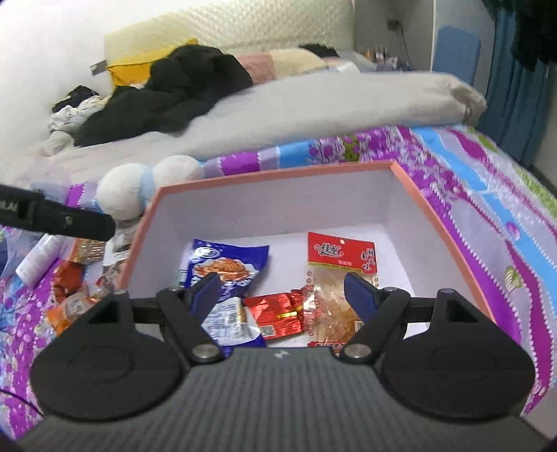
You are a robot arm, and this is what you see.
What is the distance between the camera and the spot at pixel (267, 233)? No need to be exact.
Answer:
Roughly 40 cm from the viewpoint.
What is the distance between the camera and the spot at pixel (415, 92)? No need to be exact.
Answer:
Roughly 66 cm from the viewpoint.
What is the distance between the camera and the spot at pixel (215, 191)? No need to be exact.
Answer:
Roughly 34 cm from the viewpoint.
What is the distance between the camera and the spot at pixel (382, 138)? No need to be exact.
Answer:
Roughly 56 cm from the viewpoint.
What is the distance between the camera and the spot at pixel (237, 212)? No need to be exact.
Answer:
Roughly 37 cm from the viewpoint.
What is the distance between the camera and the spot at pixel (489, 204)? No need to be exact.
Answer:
Roughly 40 cm from the viewpoint.
